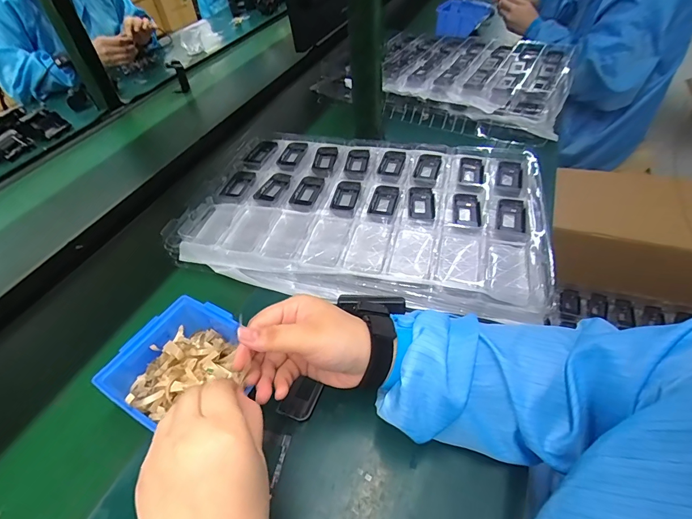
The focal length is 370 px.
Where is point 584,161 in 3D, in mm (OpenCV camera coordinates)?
(641, -264, 1002)

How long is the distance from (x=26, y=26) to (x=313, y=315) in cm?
124.8

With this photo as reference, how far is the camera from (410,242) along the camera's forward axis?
494 millimetres

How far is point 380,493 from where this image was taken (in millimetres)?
337

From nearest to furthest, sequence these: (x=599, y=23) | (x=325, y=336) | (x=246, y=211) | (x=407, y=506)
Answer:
(x=325, y=336), (x=407, y=506), (x=246, y=211), (x=599, y=23)

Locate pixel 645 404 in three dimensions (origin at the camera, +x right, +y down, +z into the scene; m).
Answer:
(0.211, 0.102, 0.262)

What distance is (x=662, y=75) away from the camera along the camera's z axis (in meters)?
0.819

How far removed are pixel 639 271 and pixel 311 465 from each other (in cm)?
80.9

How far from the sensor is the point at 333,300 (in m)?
0.477

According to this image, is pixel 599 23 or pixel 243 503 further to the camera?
pixel 599 23

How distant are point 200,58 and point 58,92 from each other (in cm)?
42.0

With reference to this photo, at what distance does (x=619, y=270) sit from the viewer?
2.637ft

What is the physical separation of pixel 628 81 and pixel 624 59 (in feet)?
0.178

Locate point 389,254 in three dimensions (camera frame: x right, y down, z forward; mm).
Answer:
(55, -7, 478)

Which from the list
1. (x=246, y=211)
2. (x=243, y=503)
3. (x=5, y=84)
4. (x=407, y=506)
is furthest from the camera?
(x=5, y=84)

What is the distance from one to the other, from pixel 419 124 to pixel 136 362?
64.8 cm

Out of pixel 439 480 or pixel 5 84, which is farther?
pixel 5 84

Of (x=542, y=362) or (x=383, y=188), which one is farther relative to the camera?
(x=383, y=188)

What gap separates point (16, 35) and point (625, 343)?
56.86 inches

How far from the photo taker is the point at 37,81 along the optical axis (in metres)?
1.015

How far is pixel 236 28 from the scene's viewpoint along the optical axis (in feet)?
4.757

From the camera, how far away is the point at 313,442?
0.368 meters

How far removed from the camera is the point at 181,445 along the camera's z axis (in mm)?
218
